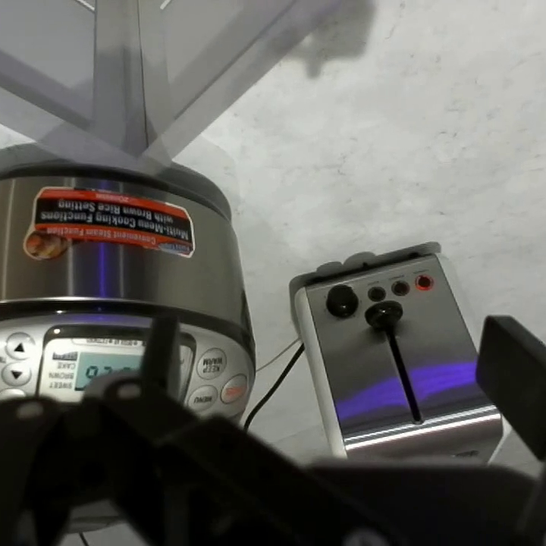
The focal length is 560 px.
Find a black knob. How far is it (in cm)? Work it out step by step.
Pixel: (382, 315)
Opposite edges: (368, 323), (402, 307)
Size in pixels = √((402 − 368)² + (323 − 307)²) = 38 px
Actual size ≈ 3.2 cm
Distance from the camera = focal length × actual size / size in pixels = 560 × 3.2 / 38 = 47.2 cm
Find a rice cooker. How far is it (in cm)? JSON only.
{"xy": [83, 249], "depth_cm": 32.6}
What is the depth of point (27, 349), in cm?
30.1
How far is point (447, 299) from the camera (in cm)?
50.7
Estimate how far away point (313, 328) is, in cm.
51.7
